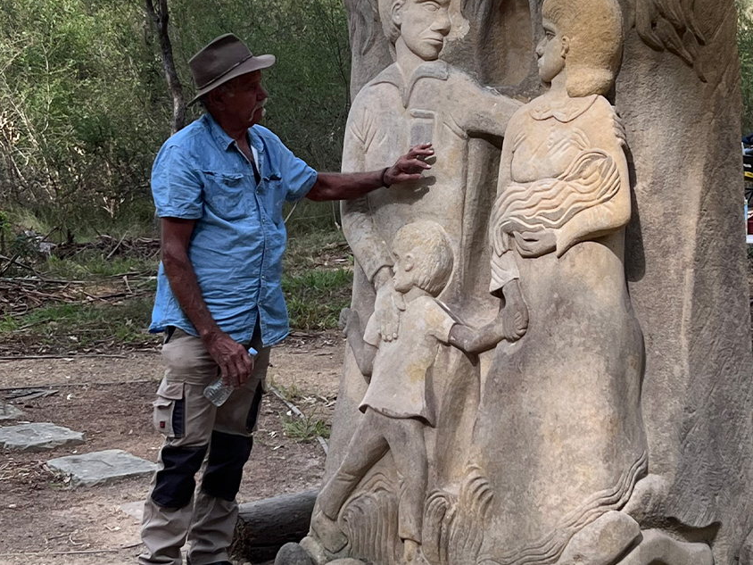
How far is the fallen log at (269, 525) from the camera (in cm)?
410.2
